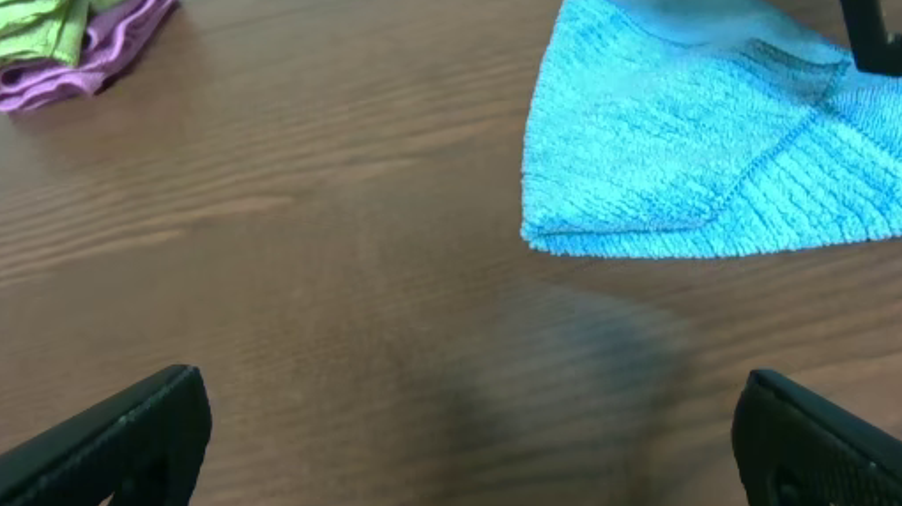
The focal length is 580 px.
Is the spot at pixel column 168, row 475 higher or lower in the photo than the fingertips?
Lower

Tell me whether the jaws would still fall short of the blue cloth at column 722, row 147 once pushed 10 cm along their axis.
Yep

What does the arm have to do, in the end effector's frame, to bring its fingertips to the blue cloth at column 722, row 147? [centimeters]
Right by 12.6 cm; down by 3.0 cm; forward by 19.0 cm

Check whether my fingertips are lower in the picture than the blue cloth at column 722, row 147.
Yep

